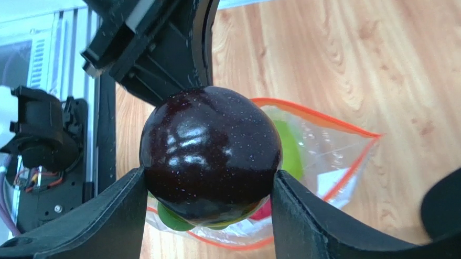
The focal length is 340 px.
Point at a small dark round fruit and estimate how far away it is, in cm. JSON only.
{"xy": [210, 153], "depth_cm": 12.8}
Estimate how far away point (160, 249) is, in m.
0.47
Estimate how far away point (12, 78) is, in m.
0.62
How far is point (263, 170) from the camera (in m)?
0.13
